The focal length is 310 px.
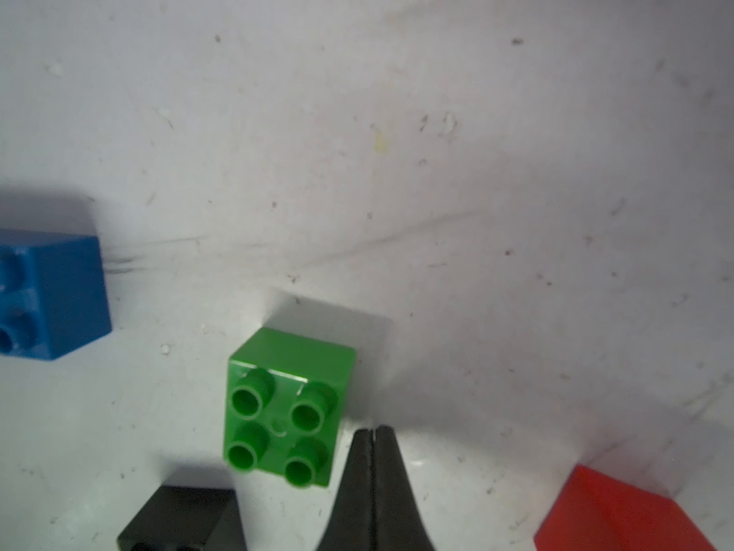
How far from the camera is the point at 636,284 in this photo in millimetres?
83

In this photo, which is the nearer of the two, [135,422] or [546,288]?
[546,288]

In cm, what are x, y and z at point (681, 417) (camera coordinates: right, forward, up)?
(9.2, 9.0, -3.9)

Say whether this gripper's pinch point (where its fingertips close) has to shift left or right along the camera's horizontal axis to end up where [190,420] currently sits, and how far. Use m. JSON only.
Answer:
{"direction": "left", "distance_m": 0.066}

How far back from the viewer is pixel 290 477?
8.4cm

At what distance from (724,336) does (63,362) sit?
8.30 inches

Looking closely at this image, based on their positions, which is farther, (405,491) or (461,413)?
(461,413)

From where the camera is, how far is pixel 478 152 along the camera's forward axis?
8.0 centimetres

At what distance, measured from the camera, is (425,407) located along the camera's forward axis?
100 mm

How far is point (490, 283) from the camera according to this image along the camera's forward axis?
0.288 feet

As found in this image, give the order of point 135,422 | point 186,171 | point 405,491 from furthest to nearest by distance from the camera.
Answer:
point 135,422, point 186,171, point 405,491

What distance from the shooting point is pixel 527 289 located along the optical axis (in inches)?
3.43

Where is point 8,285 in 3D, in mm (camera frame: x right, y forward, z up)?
(-96, 84, -2)

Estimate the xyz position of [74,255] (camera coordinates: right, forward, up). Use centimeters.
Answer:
(-8.8, 9.4, 0.6)

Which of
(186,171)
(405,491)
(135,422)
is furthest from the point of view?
(135,422)

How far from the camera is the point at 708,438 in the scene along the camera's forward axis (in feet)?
0.297

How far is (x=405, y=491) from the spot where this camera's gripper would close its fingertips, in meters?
0.028

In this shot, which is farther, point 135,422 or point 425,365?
point 135,422

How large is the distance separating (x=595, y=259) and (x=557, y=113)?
0.037 m

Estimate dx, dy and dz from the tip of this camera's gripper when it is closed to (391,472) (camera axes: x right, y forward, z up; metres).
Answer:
(0.004, -0.021, 0.005)

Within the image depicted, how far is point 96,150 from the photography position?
0.093 metres

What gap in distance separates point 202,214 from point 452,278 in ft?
0.251

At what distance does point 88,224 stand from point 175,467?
87 mm

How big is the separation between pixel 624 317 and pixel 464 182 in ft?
0.188

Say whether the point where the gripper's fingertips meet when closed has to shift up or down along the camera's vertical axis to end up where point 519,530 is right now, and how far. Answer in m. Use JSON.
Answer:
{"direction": "down", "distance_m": 0.032}

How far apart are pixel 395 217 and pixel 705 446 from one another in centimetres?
11.2

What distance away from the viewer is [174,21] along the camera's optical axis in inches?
3.21
